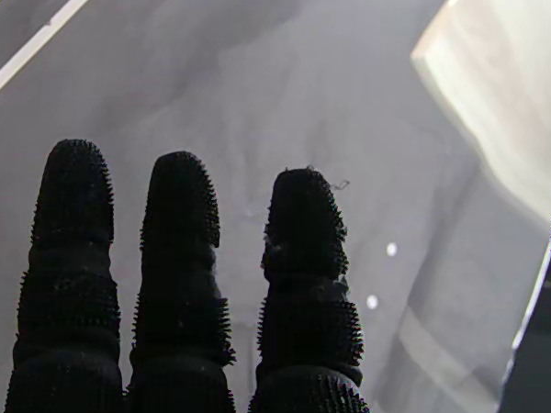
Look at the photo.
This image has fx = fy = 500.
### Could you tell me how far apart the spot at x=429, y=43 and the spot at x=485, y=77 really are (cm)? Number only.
17.5

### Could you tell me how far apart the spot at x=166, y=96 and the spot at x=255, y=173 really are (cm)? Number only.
16.2

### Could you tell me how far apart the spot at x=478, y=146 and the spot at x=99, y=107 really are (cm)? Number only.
74.3

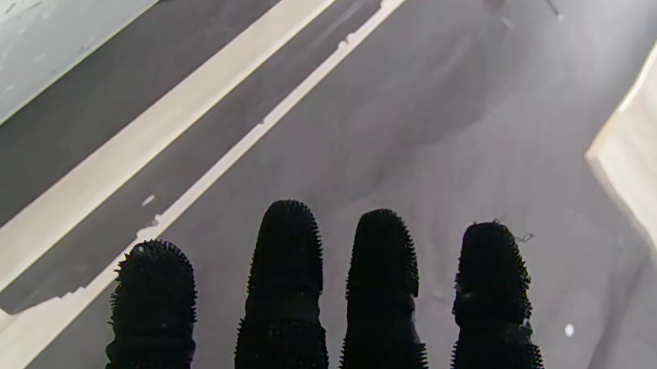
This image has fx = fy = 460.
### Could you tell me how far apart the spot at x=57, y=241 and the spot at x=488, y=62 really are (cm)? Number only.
63.2

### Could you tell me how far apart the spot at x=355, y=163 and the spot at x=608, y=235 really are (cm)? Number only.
54.3

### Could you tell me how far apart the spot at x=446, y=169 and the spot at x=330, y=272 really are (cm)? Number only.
24.0

